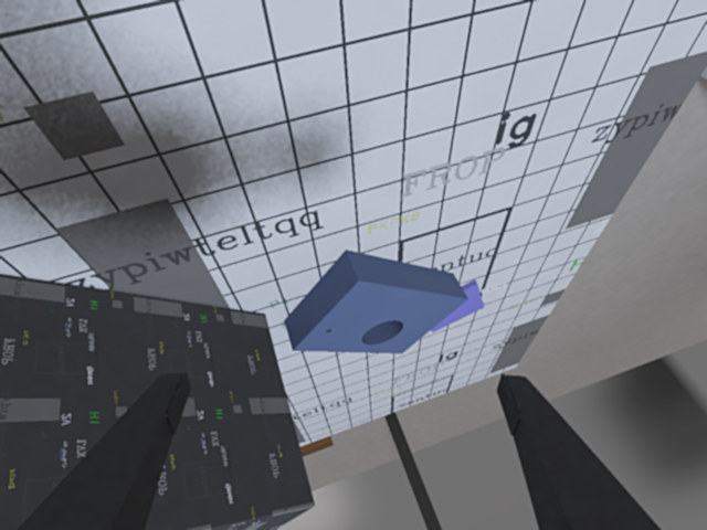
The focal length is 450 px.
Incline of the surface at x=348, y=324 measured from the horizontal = 0 deg
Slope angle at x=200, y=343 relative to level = 90 deg
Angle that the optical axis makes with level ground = 34 deg
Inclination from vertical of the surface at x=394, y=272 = 0 deg
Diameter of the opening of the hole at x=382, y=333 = 38 mm
